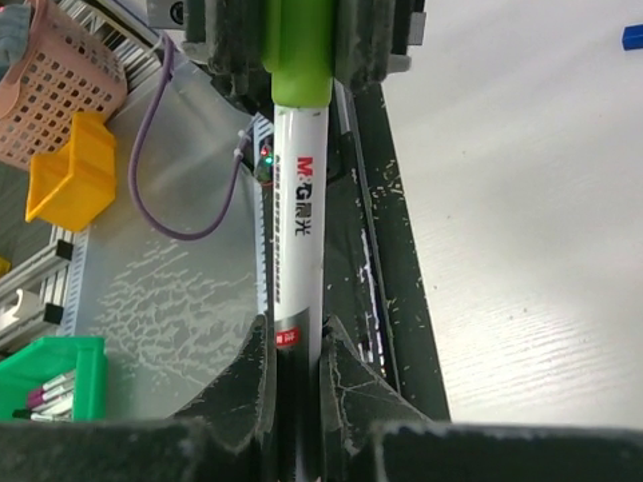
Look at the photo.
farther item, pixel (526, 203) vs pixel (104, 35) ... Pixel (104, 35)
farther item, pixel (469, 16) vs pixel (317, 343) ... Pixel (469, 16)
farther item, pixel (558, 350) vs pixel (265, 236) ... Pixel (265, 236)
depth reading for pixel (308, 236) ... 100 millimeters
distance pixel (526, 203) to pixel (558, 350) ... 111 millimeters
